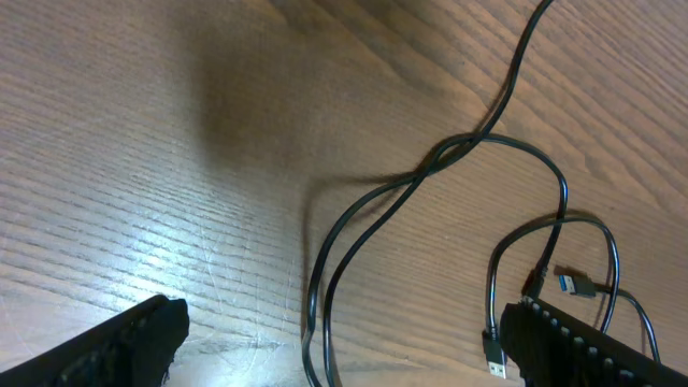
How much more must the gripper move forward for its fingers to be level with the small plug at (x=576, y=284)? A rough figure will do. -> 6 inches
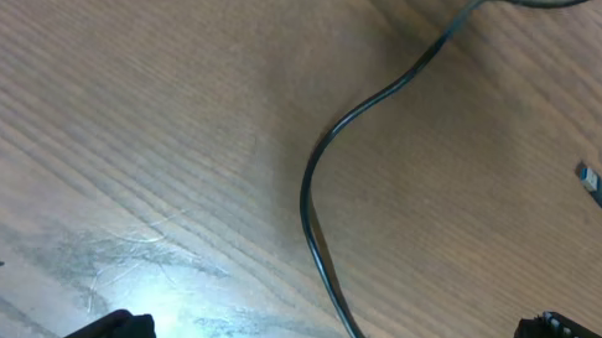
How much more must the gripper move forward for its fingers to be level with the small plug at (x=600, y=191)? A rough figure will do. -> 7 inches
